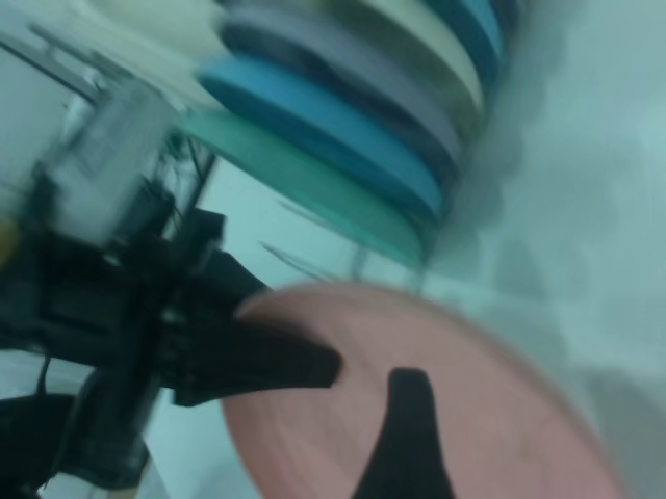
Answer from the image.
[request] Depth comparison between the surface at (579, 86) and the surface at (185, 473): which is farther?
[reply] the surface at (185, 473)
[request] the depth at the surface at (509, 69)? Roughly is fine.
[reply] approx. 0.50 meters
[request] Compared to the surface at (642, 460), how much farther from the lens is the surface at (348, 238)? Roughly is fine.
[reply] approx. 0.28 meters
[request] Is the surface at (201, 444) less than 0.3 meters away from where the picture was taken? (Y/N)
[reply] N
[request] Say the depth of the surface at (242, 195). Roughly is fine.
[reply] approx. 0.84 meters
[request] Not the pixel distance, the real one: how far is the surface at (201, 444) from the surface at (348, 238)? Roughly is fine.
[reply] approx. 0.28 meters
